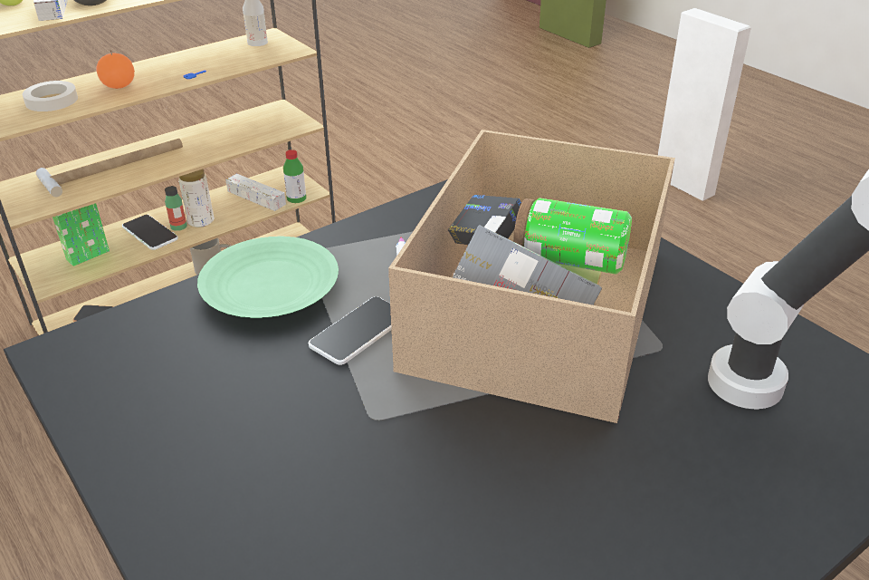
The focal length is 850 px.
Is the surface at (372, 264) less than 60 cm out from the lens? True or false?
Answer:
False.
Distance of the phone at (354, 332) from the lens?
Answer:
120 cm.
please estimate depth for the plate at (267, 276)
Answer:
132 cm.
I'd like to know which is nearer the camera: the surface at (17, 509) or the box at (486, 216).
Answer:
The box at (486, 216).
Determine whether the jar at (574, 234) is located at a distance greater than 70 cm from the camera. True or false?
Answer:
True.
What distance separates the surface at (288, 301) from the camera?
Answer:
127 cm.
